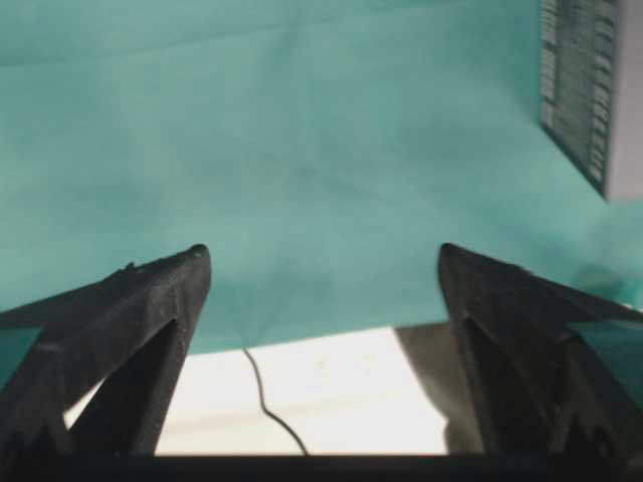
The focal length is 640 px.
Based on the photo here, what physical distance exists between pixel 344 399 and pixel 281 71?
273 millimetres

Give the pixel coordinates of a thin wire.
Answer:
(275, 417)

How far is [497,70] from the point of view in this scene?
0.377 m

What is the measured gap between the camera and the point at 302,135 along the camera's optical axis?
388 mm

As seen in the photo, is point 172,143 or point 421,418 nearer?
point 172,143

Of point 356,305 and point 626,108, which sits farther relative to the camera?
point 356,305

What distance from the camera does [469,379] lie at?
146mm

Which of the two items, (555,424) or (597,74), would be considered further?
(597,74)

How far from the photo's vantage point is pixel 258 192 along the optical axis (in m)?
0.407

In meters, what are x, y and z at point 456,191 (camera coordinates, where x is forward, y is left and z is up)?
(0.419, -0.095, 0.030)

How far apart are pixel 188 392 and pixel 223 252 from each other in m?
0.137

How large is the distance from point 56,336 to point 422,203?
33.9 centimetres

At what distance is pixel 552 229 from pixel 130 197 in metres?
0.283

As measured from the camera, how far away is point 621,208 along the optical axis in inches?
17.24

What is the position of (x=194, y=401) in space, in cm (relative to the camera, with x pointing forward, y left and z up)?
(50.6, 9.3, -13.0)

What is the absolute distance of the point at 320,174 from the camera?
1.322 ft

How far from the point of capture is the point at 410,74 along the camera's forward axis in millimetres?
373

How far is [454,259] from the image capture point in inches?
6.04
